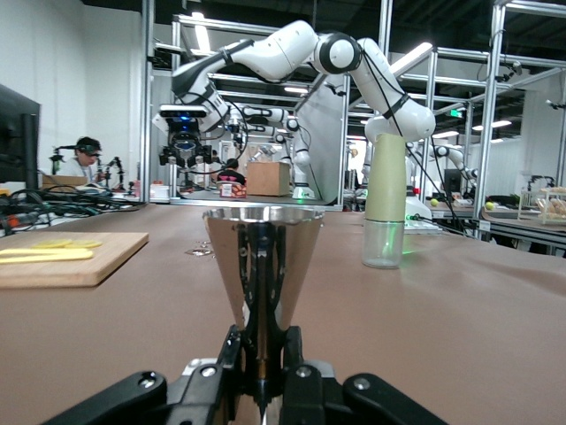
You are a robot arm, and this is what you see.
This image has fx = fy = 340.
**how far away is pixel (508, 278) from the camera in this shot
Give it in m. A rough figure will do.**
0.56

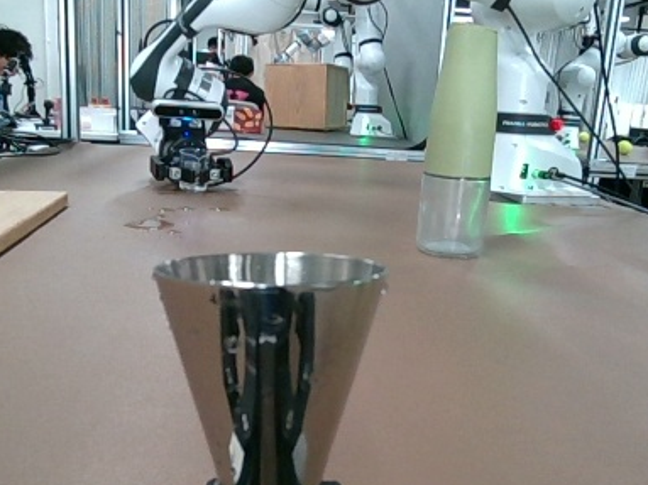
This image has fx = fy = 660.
**how far away is pixel (68, 277) from the camera in this shot
Give it in m. A rough figure will do.**
0.53

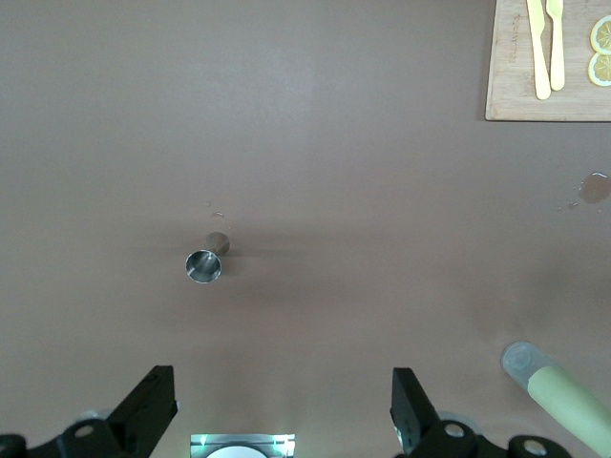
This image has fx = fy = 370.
**how far away is pixel (525, 206) from the camera in this shot
Give it in m. A rough figure will do.**
0.64

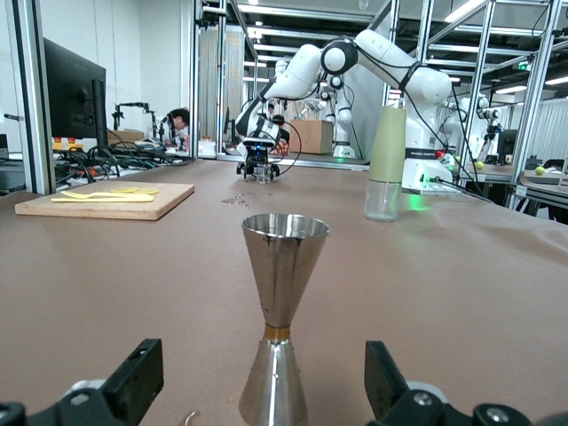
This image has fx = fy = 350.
**how far away is pixel (65, 287) from the camera in this shot
Give it in m. A rough figure will do.**
0.34

